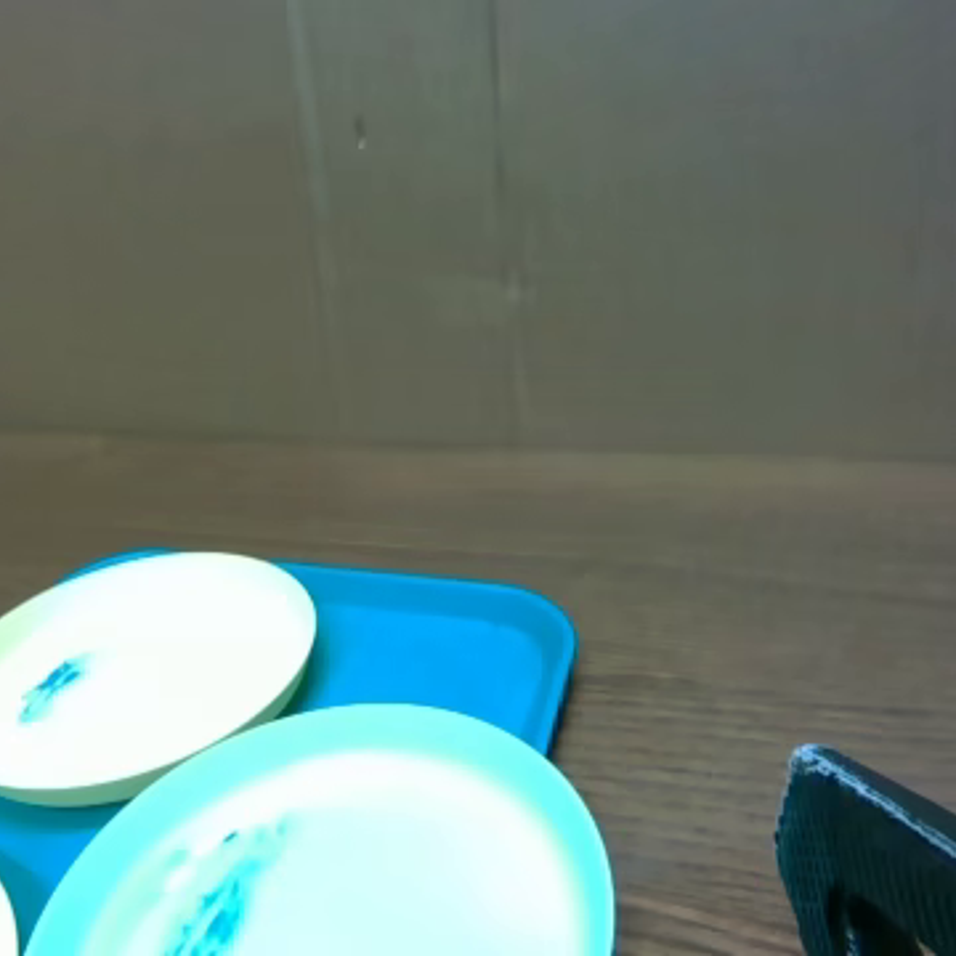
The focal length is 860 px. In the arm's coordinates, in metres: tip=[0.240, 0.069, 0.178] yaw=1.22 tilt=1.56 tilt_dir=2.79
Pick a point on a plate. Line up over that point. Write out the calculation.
Plate: pixel (367, 832)
Where the gripper would land: below the picture
Gap right in the picture ~ -0.021 m
Gap up in the picture ~ 0.159 m
Picture right, in the arm's axes = (cos(yaw), sin(yaw)) = (cos(1.22), sin(1.22)) = (0.344, 0.939)
Picture up, in the arm's axes = (-sin(yaw), cos(yaw)) = (-0.939, 0.344)
Move = gap right * picture right + gap up * picture up = -0.021 * (0.344, 0.939) + 0.159 * (-0.939, 0.344) = (-0.157, 0.035) m
Goal = tip + move = (0.240, 0.069) + (-0.157, 0.035) = (0.083, 0.104) m
Length of the move = sqrt((-0.157)**2 + 0.035**2) = 0.161 m
Lined up before the move (within 0.02 m)? 0.161 >= 0.02, so no
